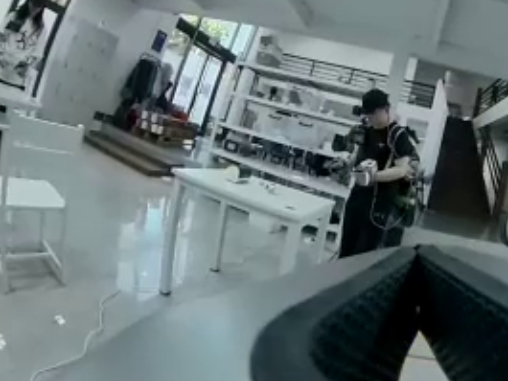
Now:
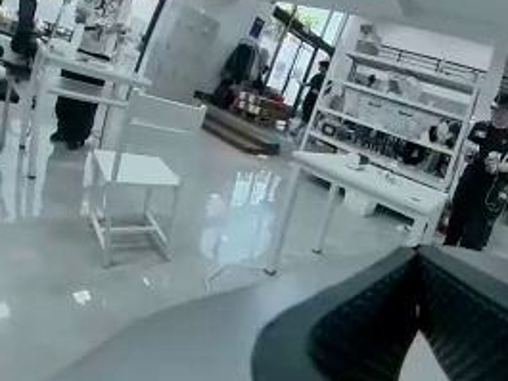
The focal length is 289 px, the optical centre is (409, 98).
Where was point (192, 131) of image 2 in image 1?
[74, 151]
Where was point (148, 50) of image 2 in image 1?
[46, 70]
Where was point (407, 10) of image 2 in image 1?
[307, 20]
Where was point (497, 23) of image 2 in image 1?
[394, 30]
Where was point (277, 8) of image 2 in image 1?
[180, 20]
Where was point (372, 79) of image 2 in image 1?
[274, 91]
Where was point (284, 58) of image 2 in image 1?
[190, 73]
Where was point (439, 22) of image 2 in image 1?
[341, 31]
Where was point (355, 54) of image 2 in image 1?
[256, 66]
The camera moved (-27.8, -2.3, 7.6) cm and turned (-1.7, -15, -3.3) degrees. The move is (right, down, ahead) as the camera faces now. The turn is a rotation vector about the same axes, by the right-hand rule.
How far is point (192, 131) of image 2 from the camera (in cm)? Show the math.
Match in image 1: (74, 151)
Lens distortion: too large to triangulate
Estimated depth ≈ 117.7 cm
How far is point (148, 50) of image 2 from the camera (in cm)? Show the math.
Match in image 1: (46, 70)
Lens distortion: too large to triangulate
Estimated depth ≈ 349.6 cm
